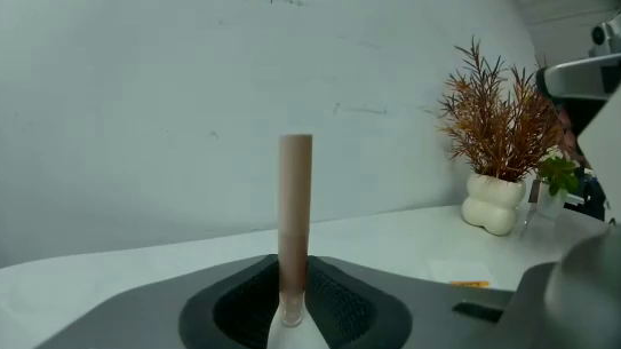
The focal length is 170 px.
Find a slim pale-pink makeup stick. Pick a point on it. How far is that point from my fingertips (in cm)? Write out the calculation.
Where the fingertips would meet: pixel (301, 249), depth ≈ 11.0 cm
Slim pale-pink makeup stick: pixel (295, 148), depth ≈ 8.5 cm
Ahead = object depth - fingertip depth = 8.5 - 11.0 = -2.5 cm
Right of the fingertips ≈ -0.5 cm
Down from the fingertips ≈ -6.5 cm
Distance = √(ahead² + right² + down²) = √((-2.5)² + (-0.5)² + (-6.5)²) = 7.0 cm
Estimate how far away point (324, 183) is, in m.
0.233
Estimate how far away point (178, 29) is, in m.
0.163
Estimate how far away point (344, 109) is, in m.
0.220
